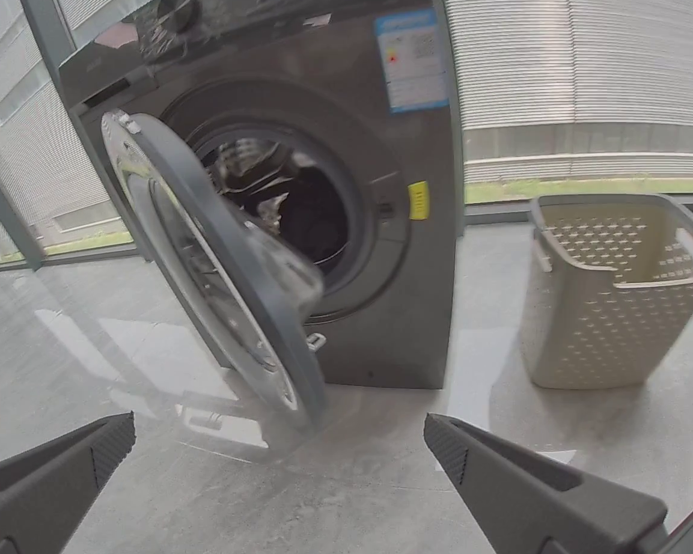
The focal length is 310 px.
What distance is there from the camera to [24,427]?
0.66 m

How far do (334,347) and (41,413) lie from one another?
3.543ft

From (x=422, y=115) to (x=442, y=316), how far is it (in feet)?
1.09

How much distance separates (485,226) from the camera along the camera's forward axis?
3.934 feet

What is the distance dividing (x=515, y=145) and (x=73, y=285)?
2.35 metres

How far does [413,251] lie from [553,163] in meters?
1.01

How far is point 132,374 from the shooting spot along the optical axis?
846 millimetres

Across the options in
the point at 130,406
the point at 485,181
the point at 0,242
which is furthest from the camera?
the point at 0,242

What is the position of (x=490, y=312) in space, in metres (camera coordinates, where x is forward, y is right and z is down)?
(0.869, 0.407, 0.101)

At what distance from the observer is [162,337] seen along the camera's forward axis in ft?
3.20

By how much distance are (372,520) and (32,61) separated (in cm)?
225.8

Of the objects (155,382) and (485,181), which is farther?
(485,181)

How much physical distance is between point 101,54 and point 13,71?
66.39 inches

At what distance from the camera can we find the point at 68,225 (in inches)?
61.33

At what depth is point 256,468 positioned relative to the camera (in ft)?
1.99

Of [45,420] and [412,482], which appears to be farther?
[45,420]

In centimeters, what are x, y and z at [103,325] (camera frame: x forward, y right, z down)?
(107.5, -102.6, 22.6)

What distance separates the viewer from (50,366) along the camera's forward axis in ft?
2.94

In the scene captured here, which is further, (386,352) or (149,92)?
(386,352)

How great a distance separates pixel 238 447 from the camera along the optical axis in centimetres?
64.8

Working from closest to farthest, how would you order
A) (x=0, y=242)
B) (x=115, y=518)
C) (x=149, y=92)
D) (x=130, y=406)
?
1. (x=149, y=92)
2. (x=115, y=518)
3. (x=130, y=406)
4. (x=0, y=242)

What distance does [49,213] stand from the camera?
1.49 meters

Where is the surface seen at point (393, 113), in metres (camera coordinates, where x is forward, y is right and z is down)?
(0.349, 0.062, -0.191)
